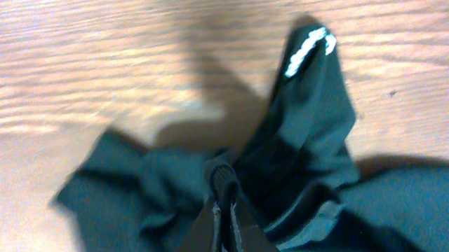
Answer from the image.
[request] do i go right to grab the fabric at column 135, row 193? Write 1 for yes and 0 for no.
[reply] 0
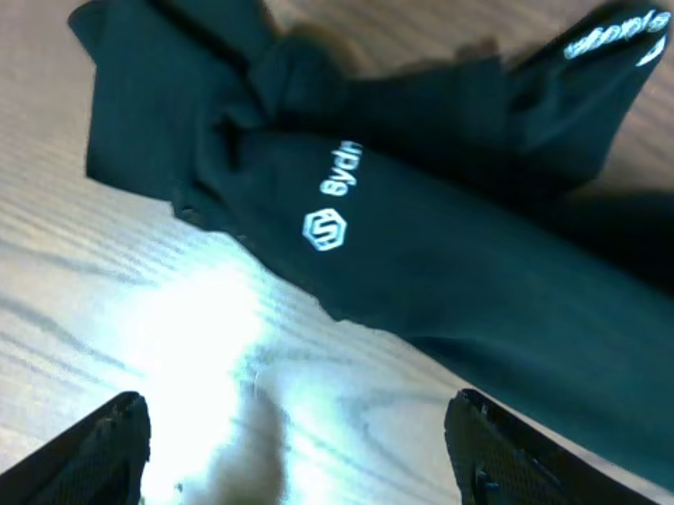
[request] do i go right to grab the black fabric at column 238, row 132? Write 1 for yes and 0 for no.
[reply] 0
